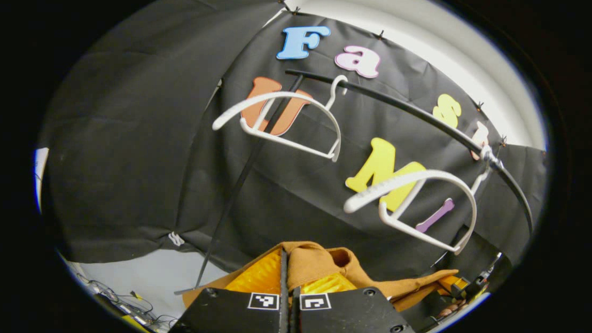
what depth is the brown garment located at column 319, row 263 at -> Roughly 0.097 m.
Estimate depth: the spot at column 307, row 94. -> Roughly 0.724 m.
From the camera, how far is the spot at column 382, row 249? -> Roughly 0.724 m.
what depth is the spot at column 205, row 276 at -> Roughly 0.818 m.
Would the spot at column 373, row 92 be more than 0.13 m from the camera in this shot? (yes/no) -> Yes.
